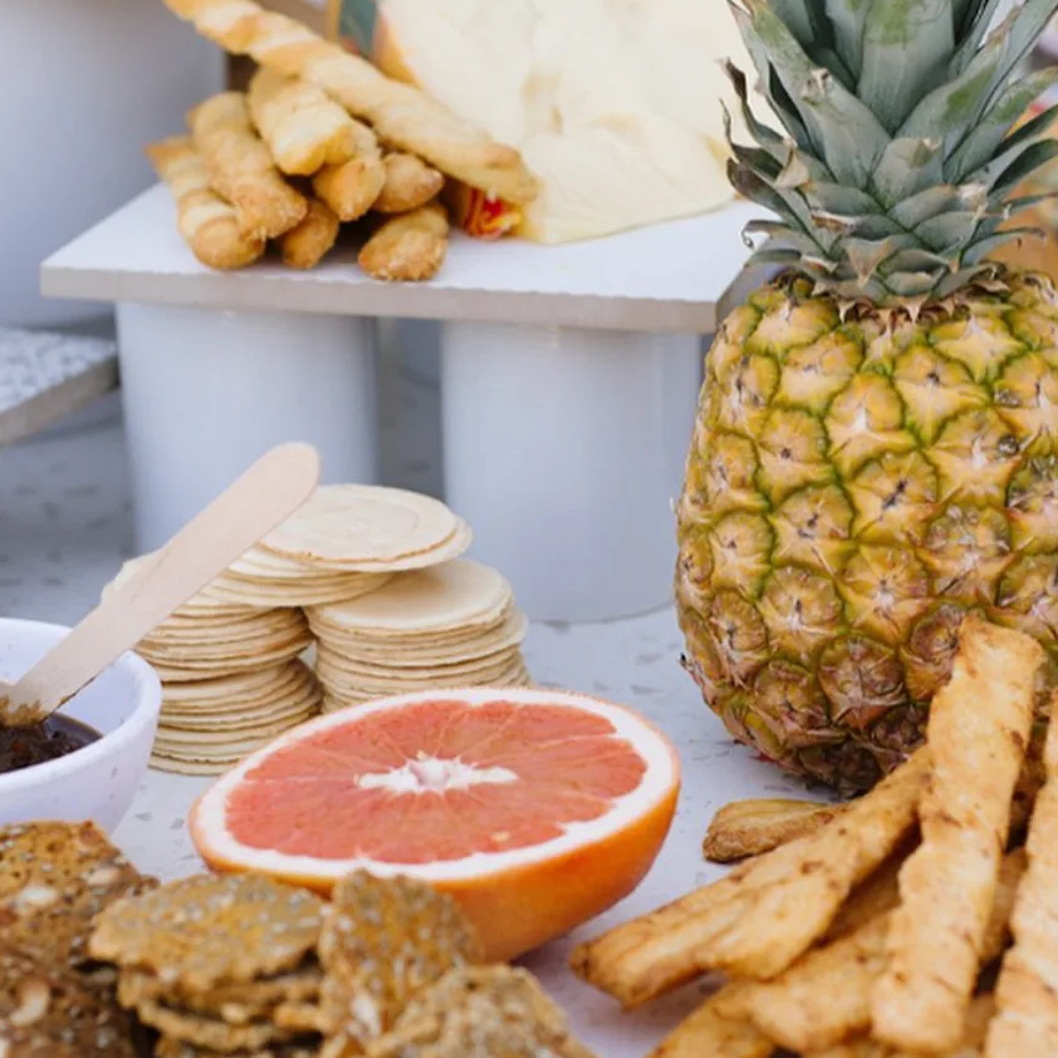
**What's the distance to the breadstick located at [354, 88] from the camera position?**
97.5 cm

**Depth of the wooden spoon located at [152, 590] from the viewer?**
78.7 cm

**please estimate depth for the seeded cracker located at [211, 932]**
69.7 cm

